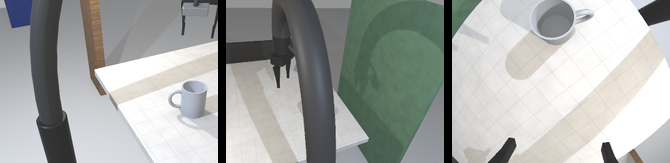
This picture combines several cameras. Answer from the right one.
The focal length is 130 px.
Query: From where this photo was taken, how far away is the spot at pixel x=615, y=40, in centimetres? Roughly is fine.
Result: 26
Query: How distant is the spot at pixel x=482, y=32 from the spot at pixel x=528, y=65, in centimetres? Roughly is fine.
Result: 15
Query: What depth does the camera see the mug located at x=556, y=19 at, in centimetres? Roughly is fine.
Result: 25
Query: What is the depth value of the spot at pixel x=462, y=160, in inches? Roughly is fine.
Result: 14
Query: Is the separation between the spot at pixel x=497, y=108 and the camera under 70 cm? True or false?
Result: true
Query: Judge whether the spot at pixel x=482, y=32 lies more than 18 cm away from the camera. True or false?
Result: true
